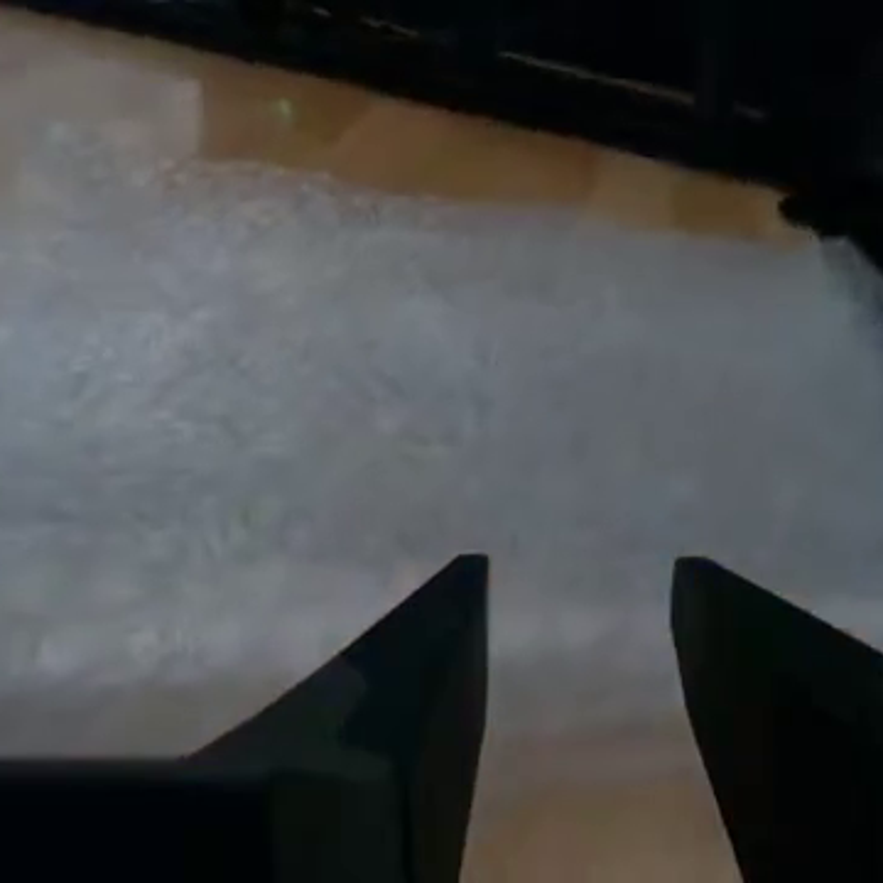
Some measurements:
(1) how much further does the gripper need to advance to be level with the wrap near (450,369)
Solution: 16.4 centimeters
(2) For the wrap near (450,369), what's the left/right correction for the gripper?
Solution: Left 2.9 centimeters
